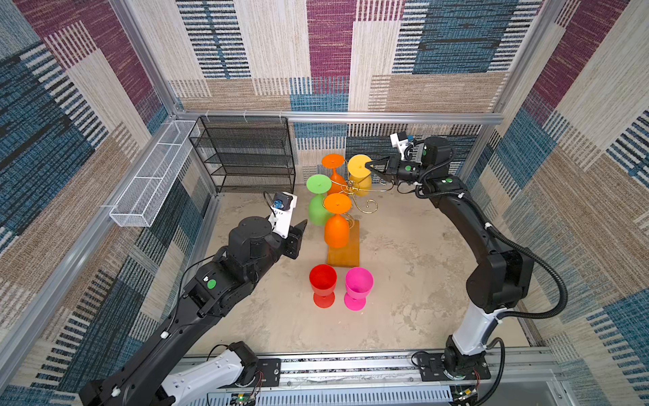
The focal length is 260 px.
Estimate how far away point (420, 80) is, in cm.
89.3
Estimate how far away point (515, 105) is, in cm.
90.2
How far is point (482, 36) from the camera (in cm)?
79.0
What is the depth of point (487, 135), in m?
1.049
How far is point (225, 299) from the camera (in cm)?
41.6
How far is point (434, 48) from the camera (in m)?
0.812
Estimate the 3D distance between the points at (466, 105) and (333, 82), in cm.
51.7
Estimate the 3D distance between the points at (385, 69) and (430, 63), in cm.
14.6
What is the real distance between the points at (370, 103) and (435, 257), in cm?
63.8
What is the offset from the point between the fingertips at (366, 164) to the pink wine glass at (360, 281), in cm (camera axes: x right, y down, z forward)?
-1.4, 36.2, 3.9
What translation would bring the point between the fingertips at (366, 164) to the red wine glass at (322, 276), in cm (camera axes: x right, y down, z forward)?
-13.4, 33.7, 0.4
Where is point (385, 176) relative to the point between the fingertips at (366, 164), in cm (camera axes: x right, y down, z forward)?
4.6, 4.2, -4.6
